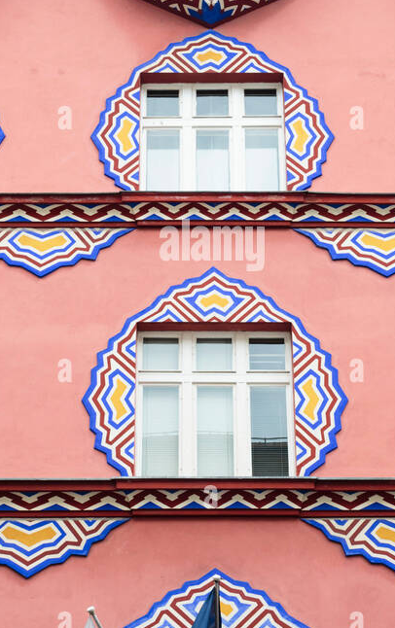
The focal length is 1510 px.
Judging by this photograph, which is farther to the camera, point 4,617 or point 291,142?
point 291,142

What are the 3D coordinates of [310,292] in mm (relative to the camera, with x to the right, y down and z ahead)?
(1289, -249, 17127)

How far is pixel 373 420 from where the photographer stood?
16.3 metres

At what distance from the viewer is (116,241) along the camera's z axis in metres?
17.5

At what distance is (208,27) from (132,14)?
3.20 feet

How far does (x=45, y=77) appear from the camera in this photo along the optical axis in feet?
60.7

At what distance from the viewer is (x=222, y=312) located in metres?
17.0

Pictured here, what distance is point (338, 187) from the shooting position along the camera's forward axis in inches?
701

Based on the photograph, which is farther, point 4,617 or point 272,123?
point 272,123

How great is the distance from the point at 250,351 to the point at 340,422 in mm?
1395

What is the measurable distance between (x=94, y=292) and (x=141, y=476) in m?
2.30

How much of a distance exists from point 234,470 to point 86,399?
1.79m

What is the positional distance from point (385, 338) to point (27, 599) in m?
4.84

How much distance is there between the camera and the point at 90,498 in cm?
1590

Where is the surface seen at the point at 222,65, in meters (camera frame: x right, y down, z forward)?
(0.31, -3.09, 18.67)

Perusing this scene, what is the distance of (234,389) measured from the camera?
1678 centimetres

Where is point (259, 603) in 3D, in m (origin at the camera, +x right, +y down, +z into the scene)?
(0.63, 2.94, 15.38)

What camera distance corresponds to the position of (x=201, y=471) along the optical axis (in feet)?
53.7

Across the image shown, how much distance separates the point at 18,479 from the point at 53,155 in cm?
418

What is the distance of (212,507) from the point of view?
51.9ft
